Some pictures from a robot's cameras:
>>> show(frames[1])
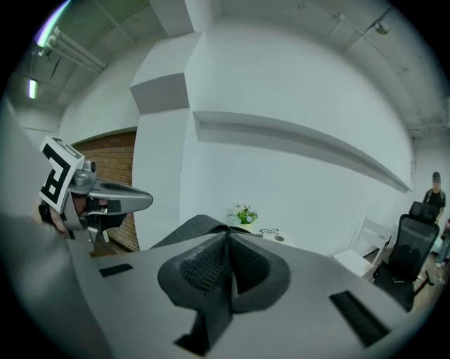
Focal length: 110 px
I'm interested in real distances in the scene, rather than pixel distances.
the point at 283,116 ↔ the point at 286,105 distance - 0.098 m
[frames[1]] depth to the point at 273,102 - 0.546 m
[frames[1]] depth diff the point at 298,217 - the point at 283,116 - 0.215 m
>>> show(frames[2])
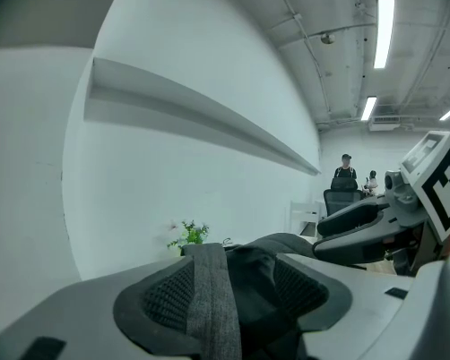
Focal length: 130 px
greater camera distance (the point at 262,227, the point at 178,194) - the point at 262,227
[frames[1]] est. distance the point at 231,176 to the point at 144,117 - 0.782 m
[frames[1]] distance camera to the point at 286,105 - 0.542 m
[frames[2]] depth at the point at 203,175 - 0.755 m
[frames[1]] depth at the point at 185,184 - 0.686 m
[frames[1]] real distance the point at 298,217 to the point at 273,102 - 0.894 m
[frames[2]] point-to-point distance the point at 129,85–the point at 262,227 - 1.387 m
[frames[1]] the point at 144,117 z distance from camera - 0.591 m
